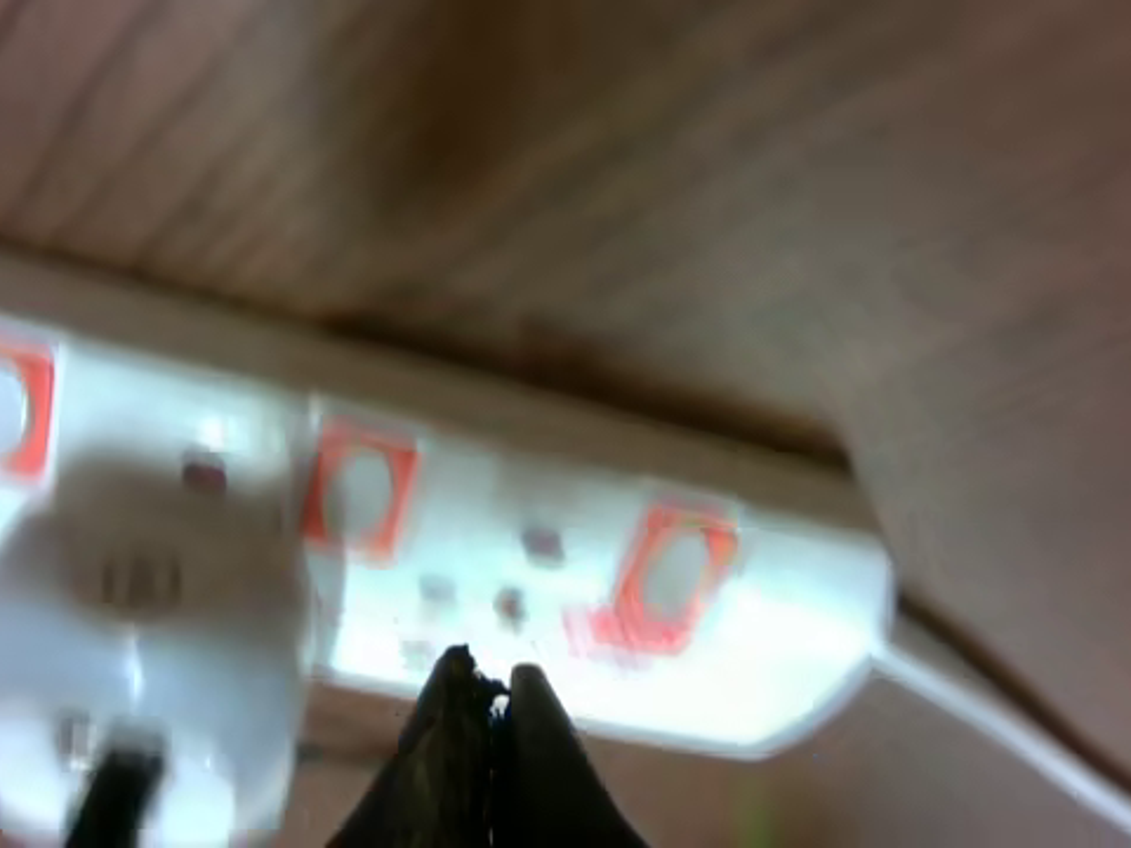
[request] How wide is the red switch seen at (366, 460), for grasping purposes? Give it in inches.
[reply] 0.6
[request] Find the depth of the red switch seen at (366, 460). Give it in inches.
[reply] 4.6
